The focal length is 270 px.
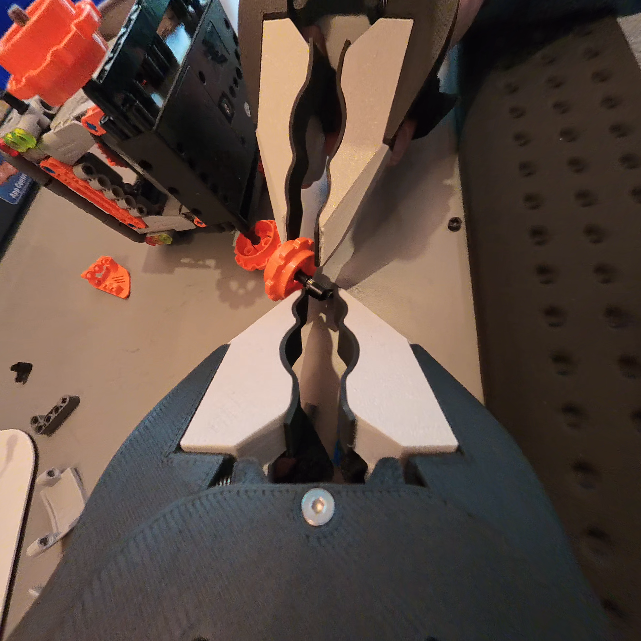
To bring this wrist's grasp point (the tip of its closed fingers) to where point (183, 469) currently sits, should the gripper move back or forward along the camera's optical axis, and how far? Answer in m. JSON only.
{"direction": "back", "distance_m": 0.093}

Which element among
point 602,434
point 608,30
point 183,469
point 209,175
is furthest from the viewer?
point 608,30

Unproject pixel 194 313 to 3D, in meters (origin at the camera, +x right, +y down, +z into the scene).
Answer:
(-0.091, -0.005, 0.195)

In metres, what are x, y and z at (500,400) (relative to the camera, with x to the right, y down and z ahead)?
(0.084, 0.038, 0.126)

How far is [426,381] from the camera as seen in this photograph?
0.080 meters

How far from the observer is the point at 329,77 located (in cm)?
13.7

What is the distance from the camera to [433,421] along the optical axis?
0.226 ft

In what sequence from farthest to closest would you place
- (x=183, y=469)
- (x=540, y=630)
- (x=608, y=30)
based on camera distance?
(x=608, y=30)
(x=183, y=469)
(x=540, y=630)

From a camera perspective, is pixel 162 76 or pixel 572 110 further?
pixel 572 110

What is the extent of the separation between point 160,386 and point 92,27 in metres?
0.172

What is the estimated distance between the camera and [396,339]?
97 millimetres

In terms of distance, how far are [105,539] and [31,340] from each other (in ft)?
0.870

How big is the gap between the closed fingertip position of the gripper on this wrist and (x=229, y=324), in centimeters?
7.3

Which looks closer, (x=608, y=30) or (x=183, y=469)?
(x=183, y=469)

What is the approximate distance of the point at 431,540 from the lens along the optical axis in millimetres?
45

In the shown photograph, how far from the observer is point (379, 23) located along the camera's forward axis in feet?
0.342

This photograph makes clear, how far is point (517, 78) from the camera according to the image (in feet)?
0.560

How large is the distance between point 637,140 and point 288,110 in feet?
0.600

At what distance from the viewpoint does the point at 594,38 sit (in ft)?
0.551

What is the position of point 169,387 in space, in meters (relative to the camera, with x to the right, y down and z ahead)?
(-0.101, 0.045, 0.180)

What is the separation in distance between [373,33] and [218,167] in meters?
0.091

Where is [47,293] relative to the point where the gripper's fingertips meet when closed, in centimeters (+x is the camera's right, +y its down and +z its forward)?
(-23.9, -0.8, 8.3)

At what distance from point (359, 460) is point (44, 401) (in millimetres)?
233

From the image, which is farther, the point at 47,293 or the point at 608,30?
the point at 47,293

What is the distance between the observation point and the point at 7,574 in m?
0.161

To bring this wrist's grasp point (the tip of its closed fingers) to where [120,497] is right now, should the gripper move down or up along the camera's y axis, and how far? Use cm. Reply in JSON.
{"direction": "down", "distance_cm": 5.1}

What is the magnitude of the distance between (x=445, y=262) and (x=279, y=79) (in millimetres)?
128
